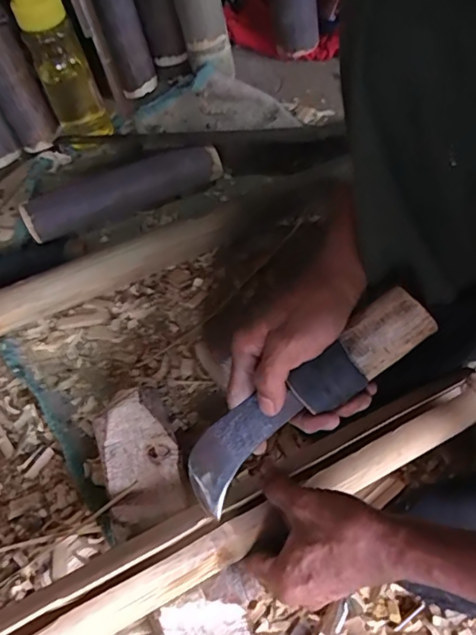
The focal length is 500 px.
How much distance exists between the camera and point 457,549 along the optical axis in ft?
1.074

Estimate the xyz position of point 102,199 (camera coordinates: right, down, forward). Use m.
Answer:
(-0.174, -0.151, 0.646)

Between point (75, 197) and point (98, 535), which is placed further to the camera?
point (75, 197)

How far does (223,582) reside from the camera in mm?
437

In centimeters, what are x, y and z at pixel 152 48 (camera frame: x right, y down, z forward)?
(-13.0, -40.8, 76.3)

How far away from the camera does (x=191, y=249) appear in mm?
623

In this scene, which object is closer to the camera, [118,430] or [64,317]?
[118,430]

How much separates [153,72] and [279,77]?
0.648 ft

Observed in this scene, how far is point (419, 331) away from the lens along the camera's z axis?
36.9 cm

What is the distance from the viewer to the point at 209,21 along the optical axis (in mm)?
710

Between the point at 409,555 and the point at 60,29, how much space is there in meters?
0.674

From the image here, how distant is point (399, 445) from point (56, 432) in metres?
0.354

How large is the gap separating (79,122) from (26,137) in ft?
0.260

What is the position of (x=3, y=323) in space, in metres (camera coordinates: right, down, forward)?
(-0.270, 0.007, 0.579)

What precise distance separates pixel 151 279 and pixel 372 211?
1.167 ft

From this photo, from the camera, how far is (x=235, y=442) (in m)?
0.413

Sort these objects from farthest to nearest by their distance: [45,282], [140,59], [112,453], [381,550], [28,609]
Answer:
[140,59], [45,282], [112,453], [28,609], [381,550]

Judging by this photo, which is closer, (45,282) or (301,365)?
(301,365)

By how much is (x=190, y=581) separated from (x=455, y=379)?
1.042 feet

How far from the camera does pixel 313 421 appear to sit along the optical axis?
392 mm

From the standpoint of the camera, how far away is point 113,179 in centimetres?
65.0

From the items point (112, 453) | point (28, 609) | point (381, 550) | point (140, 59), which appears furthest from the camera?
point (140, 59)

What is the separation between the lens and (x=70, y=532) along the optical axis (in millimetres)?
490
